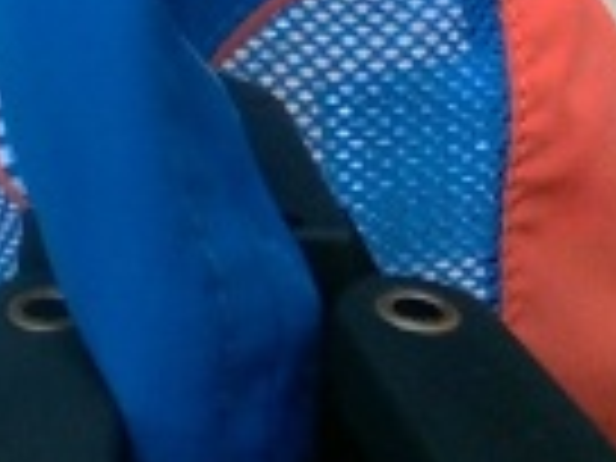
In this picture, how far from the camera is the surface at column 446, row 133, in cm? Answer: 11.6 cm.
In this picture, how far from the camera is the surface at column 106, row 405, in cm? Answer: 6.6 cm.
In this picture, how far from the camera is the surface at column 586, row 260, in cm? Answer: 12.5 cm.
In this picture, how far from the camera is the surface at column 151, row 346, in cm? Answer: 6.8 cm.
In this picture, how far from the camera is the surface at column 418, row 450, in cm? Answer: 6.5 cm.
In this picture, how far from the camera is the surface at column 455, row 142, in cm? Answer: 11.6 cm.
